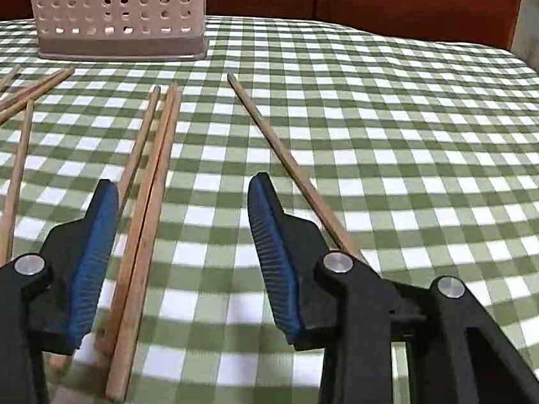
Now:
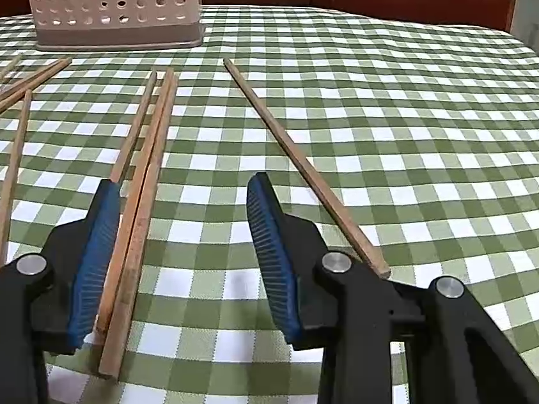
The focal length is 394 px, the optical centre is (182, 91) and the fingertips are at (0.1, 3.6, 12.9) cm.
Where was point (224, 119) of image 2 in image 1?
[228, 138]
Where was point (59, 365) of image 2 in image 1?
[64, 386]
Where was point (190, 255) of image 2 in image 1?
[195, 278]
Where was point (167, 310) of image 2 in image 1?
[172, 333]
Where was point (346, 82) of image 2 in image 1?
[349, 101]
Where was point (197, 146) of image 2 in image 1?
[201, 165]
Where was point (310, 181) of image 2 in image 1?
[313, 204]
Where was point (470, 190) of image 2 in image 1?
[470, 215]
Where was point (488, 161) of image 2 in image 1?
[488, 185]
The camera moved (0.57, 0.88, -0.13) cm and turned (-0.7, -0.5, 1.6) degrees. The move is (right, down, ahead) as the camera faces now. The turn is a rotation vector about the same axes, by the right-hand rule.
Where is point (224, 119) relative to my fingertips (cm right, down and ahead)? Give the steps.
Same point in image 1: (228, 138)
Lens distortion: small
Without the rotation = (228, 138) rotated by (0.7, 0.5, -1.6) degrees = (233, 132)
Disparity in y = 132 − 119 = 13 px
Pixels from centre = 132 − 91 = 41 px
Depth = (focal length × move down − pixels from centre × move ahead) / disparity = (394 × 0.88 − 41 × (-0.13)) / 13 = (346.72 − (-5.33)) / 13 = 352.05 / 13 = 27.1 cm
Right of the camera = (x − centre x) × depth / focal length = (224 − 182) × 27.1 / 394 = 2.9 cm
Down from the camera = (y − centre y) × depth / focal length = (119 − 91) × 27.1 / 394 = 1.9 cm
Offset = (right, down, depth) − fingertips = (2.9, 1.9, 27.1) − (0.1, 3.6, 12.9) = (2.8, -1.7, 14.2) cm
Would closing now pinch that exact spot? no
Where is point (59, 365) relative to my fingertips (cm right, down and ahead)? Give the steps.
Same point in image 1: (64, 386)
Lens distortion: noticeable, but triangulation still works here
Without the rotation = (64, 386) rotated by (0.7, 0.5, -1.6) degrees = (77, 381)
Disparity in x = 77 − 59 = 18 px
Pixels from centre = 77 − 182 = -105 px
Depth = (focal length × move right − pixels from centre × move ahead) / disparity = (394 × 0.57 − (-105) × (-0.13)) / 18 = (224.58 − 13.65) / 18 = 210.93 / 18 = 11.7 cm
Right of the camera ≈ -4.7 cm
Down from the camera ≈ 10.4 cm
Offset = (right, down, depth) − fingertips = (-4.7, 10.4, 11.7) − (0.1, 3.6, 12.9) = (-4.8, 6.8, -1.2) cm
Would closing now pinch that exact spot? no
